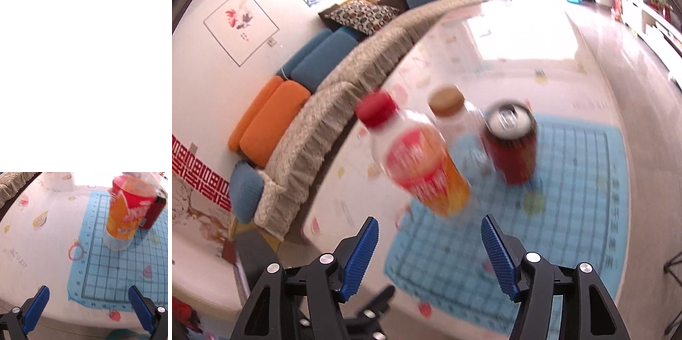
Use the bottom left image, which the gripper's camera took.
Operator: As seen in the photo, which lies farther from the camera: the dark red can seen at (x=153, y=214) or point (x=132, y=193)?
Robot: The dark red can seen at (x=153, y=214) lies farther out.
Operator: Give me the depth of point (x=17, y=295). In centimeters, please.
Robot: I'd say 20.0 cm.
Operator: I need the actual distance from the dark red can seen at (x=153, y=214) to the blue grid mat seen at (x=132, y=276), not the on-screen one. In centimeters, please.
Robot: Roughly 14.9 cm.
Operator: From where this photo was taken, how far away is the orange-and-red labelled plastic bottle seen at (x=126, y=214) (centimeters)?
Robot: Its depth is about 13.6 cm.
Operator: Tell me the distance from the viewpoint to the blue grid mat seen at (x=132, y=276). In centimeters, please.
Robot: Depth: 20.8 cm.
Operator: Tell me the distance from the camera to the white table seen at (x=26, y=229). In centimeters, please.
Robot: Roughly 27.5 cm from the viewpoint.
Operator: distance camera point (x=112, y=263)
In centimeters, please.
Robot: It's about 22.2 cm away.
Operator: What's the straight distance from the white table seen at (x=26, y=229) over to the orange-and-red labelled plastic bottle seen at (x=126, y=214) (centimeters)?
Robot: About 26.4 cm, straight-line.
